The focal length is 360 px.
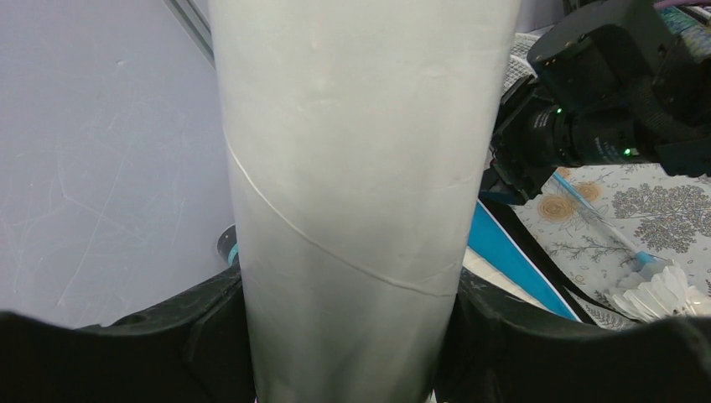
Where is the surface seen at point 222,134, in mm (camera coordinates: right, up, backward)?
(-240, 126, -641)

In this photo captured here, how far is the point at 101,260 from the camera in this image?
37.8 centimetres

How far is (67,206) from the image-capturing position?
1.172 ft

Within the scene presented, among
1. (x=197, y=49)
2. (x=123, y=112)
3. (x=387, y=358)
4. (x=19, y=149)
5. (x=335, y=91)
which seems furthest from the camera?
(x=197, y=49)

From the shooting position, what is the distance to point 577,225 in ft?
1.384

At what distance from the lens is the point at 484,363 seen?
71 millimetres

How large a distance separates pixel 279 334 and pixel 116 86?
0.492m

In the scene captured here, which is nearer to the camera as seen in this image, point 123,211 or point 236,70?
point 236,70

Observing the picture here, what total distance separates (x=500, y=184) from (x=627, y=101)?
15.0cm

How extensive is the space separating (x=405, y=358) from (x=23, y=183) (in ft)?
1.315

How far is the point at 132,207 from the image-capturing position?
42.9cm

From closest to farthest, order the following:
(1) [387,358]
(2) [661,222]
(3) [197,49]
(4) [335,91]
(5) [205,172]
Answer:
(4) [335,91] < (1) [387,358] < (2) [661,222] < (5) [205,172] < (3) [197,49]

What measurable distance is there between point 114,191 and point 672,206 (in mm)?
631

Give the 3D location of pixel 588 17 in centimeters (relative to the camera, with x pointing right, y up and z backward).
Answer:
(14.7, 12.0, -22.6)

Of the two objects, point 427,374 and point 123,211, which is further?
point 123,211

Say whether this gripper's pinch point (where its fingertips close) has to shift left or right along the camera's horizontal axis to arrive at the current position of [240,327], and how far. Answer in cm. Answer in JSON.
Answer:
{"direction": "left", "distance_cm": 2.7}

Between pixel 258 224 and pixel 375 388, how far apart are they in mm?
47

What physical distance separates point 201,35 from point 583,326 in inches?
28.37

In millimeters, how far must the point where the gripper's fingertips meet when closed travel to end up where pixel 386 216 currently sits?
86

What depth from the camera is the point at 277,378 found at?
9.0 cm

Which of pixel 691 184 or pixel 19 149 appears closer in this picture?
pixel 19 149

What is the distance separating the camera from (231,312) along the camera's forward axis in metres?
0.085

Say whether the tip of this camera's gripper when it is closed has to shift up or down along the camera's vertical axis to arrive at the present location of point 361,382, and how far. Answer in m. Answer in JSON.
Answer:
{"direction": "down", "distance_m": 0.022}

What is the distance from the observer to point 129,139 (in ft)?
1.466

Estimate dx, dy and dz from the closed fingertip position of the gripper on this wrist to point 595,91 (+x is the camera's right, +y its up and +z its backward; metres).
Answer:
(0.163, 0.096, -0.091)

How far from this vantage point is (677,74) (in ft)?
0.722

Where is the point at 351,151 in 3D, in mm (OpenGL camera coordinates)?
(-1, 9, -60)
